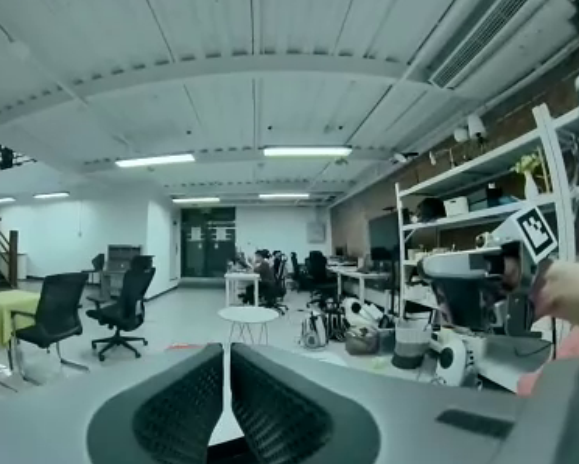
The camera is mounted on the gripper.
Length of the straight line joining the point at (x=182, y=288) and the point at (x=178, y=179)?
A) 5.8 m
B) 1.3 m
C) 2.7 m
C)
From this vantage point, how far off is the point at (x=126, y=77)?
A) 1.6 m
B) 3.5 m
A)
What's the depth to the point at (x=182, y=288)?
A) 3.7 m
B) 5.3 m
B)
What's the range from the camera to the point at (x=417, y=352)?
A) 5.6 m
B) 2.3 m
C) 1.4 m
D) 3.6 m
B)
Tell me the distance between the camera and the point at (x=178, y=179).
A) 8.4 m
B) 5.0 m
B)
